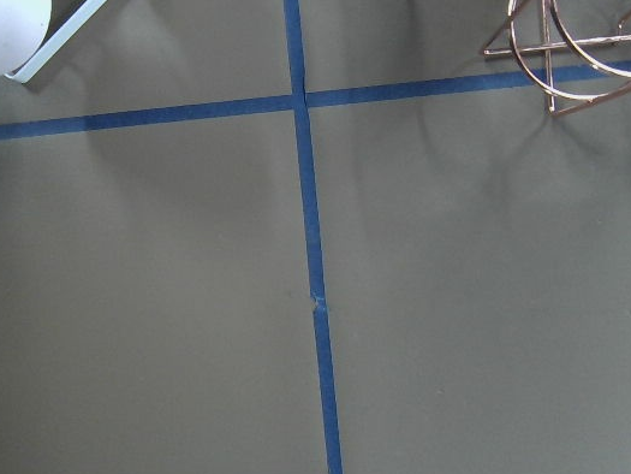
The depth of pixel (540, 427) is 379 millimeters.
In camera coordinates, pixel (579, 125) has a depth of 367 millimeters.
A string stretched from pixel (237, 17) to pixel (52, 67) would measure 129 millimeters.
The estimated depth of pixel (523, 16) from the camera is 364 millimeters.
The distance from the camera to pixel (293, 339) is 381 millimeters.
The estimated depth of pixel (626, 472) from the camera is 379 millimeters.
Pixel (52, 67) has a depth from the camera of 375 millimeters.
